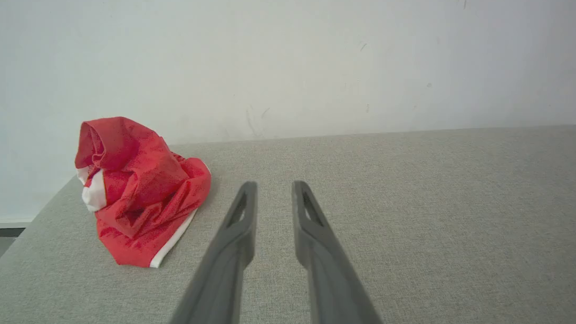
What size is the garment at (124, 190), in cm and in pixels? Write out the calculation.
True span ≈ 14.2 cm
Edges: (75, 160), (187, 228)
Span in pixels = √((187 - 75)² + (228 - 160)²) = 131 px
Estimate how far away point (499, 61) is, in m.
0.510
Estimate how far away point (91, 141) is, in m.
0.251
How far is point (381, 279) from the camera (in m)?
0.224
